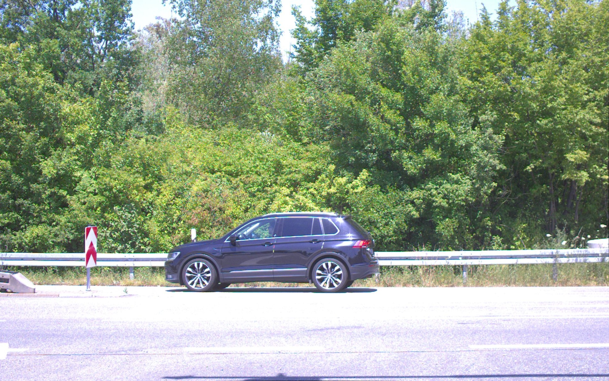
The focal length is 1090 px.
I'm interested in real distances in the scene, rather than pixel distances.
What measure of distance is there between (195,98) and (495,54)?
53.6 feet

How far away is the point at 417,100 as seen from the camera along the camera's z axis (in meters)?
26.9

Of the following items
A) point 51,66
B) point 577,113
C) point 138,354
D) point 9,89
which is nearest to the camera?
point 138,354

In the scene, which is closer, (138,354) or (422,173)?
(138,354)

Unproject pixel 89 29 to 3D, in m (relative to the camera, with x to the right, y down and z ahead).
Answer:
(-7.04, -5.16, 36.02)

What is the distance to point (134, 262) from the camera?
85.8ft

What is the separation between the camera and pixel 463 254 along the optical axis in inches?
963

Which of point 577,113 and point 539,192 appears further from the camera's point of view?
point 539,192

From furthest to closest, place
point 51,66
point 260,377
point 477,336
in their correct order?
point 51,66 > point 477,336 > point 260,377

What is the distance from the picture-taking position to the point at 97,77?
108 ft

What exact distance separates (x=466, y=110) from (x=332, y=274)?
634 centimetres

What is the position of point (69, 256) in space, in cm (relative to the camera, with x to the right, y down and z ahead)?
(-573, 170, 2671)

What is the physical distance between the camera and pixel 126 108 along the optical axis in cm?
2993

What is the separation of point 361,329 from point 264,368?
12.8 ft

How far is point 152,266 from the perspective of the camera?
28.0 meters

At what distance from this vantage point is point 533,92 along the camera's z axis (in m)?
26.6

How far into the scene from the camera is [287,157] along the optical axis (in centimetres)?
2898

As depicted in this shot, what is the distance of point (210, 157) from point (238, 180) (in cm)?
120

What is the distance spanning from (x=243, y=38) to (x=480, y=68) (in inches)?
453

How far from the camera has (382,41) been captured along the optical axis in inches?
1053

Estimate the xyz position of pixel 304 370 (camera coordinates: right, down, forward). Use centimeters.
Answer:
(2, 161, 959)

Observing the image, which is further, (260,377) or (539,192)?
(539,192)

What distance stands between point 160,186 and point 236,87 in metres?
9.56
